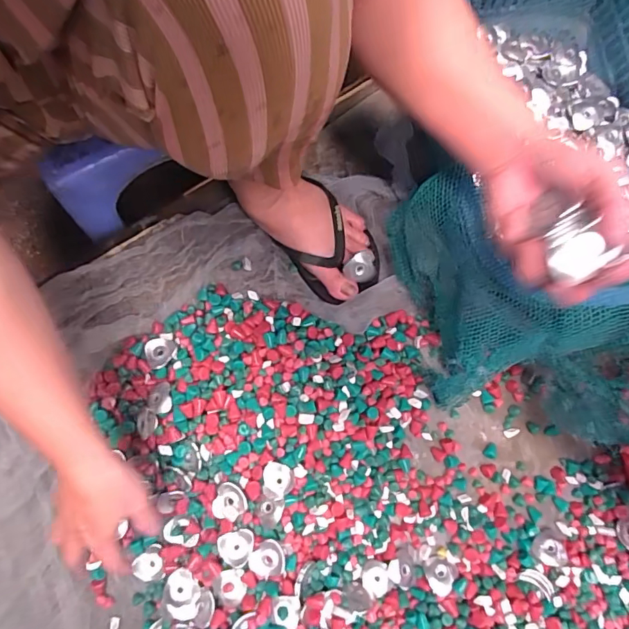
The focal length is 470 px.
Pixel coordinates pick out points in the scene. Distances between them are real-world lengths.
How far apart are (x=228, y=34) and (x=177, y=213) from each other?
39.7cm

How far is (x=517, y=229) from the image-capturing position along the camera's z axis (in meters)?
0.32

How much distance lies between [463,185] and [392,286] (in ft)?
0.49

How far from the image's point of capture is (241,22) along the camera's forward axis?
19.9cm

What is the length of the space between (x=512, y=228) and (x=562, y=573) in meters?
0.40

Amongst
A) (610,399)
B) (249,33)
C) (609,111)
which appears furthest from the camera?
(609,111)

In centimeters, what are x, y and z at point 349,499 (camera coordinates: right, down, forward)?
(3.8, 20.2, 51.5)

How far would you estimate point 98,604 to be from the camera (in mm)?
494

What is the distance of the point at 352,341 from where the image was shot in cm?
53.3

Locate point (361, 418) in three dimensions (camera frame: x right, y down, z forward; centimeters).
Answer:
(5.1, 11.4, 51.5)

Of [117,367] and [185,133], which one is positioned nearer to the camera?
[185,133]

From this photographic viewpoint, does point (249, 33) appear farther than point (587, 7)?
No

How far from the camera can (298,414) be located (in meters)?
0.50

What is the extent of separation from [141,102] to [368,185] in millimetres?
364

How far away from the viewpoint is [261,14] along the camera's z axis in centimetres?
19.9

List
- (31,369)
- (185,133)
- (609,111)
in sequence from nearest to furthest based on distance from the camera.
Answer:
(185,133)
(31,369)
(609,111)

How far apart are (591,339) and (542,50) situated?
1.371 ft

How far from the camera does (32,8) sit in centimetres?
20.9

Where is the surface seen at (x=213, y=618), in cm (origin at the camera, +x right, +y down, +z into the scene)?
(-10.2, 30.4, 47.1)

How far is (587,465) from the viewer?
532 mm

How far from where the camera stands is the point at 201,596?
0.49 m

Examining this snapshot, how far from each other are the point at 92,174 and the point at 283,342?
0.943 feet

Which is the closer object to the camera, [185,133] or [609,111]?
[185,133]
